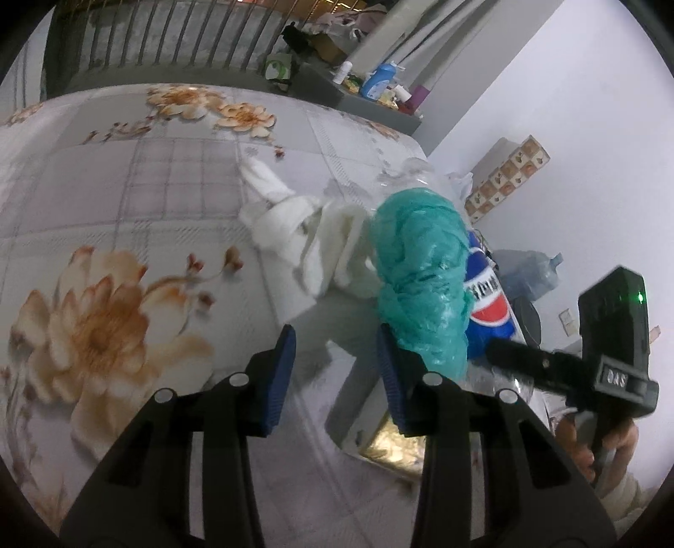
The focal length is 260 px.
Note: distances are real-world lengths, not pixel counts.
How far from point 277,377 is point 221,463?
0.042m

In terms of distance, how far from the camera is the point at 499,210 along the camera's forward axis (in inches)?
58.31

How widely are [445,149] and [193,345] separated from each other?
1494mm

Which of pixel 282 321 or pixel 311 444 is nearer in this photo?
pixel 311 444

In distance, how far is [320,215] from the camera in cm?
18.4

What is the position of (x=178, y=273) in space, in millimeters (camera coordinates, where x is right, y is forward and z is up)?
(-93, 130, -3)

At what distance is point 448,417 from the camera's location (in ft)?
0.219

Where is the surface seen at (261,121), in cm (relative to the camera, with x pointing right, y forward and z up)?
(-8.8, 25.1, 16.6)

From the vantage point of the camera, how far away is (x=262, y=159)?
0.220 metres

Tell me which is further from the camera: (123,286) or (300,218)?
(300,218)

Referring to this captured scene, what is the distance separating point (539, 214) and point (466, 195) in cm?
52.1

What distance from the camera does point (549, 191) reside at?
1.161 metres

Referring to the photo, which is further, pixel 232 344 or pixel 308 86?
pixel 308 86

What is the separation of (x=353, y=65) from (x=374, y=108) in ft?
1.196

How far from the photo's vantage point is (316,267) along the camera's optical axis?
0.169 m

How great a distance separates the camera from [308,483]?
0.324ft

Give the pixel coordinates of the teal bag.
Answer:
(417,270)

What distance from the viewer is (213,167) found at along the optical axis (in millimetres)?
185
